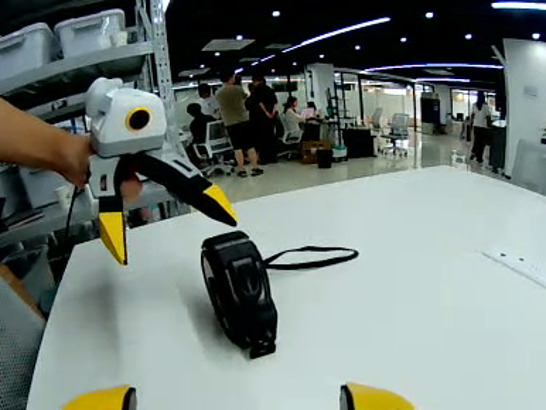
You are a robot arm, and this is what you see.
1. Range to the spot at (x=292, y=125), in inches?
189.9 in
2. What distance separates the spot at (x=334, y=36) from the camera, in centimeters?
504.9 cm
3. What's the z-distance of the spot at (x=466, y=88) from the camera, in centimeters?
524.9 cm
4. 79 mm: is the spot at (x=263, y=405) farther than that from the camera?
yes
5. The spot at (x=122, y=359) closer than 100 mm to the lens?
no
